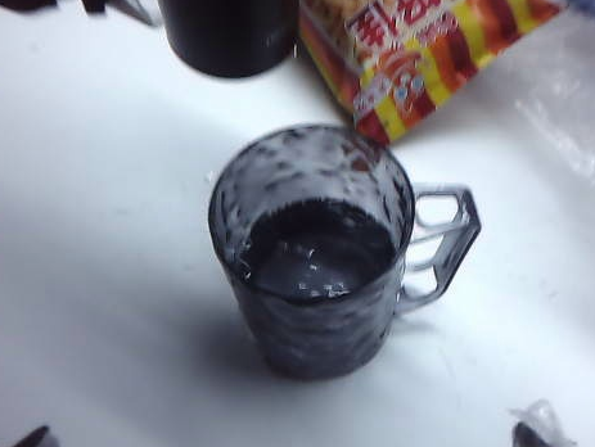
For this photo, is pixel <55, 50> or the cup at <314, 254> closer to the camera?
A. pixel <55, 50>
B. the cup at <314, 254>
B.
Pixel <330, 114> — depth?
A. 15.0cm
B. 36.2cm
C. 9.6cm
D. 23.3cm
B.
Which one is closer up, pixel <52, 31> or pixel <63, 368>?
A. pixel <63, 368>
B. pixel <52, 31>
A.
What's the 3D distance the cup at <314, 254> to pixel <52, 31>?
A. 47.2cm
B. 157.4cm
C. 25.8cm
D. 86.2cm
C.
